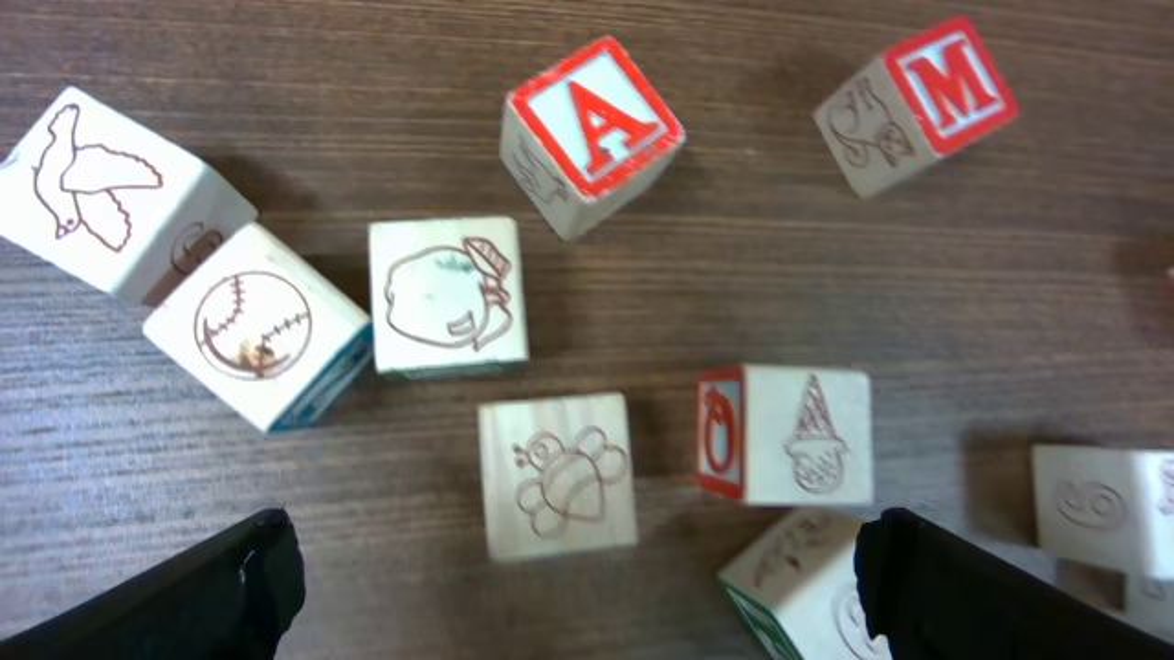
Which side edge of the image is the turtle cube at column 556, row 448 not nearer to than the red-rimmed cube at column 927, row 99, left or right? right
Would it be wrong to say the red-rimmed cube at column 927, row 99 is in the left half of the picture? yes
